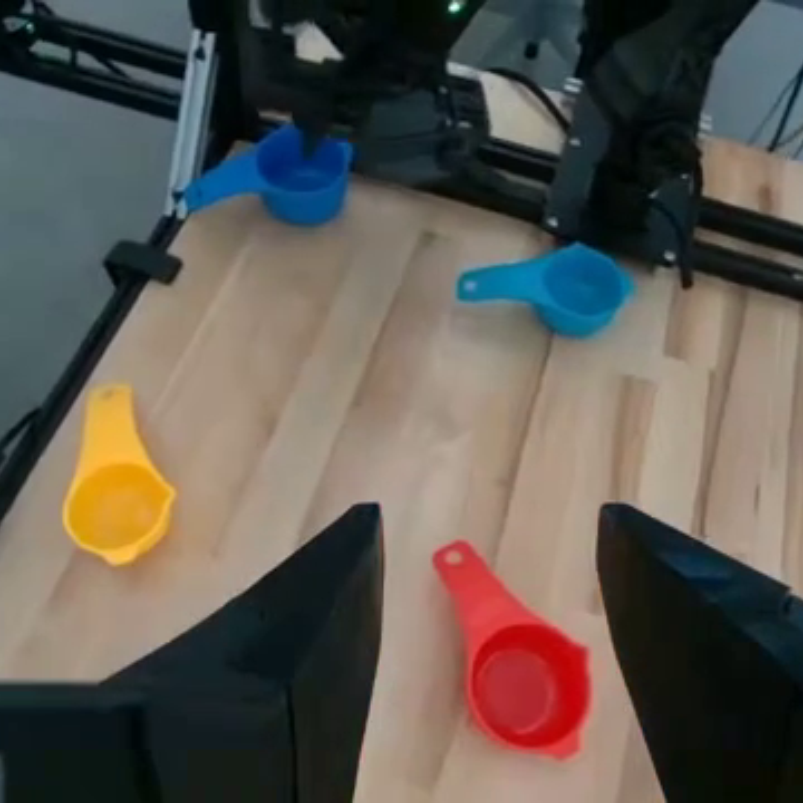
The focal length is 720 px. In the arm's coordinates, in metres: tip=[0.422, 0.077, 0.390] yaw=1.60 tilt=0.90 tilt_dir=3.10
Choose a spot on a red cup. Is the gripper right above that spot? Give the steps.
Red cup: at (529, 672)
Spot straight below the gripper: (391, 758)
Error right in the picture ≈ 0.089 m
Error up in the picture ≈ 0.050 m
Picture right, in the arm's axes = (cos(yaw), sin(yaw)) = (cos(1.60), sin(1.60)) = (-0.029, 1.000)
Picture up, in the arm's axes = (-sin(yaw), cos(yaw)) = (-1.000, -0.029)
Move = error right · picture right + error up · picture up = 0.089 · (-0.029, 1.000) + 0.050 · (-1.000, -0.029) = (-0.053, 0.088) m
New position = tip + move = (0.422, 0.077) + (-0.053, 0.088) = (0.369, 0.165) m
Length of the move = √((-0.053)² + 0.088²) = 0.103 m
Lined up (within 0.02 m)? 0.103 ≥ 0.02, so no
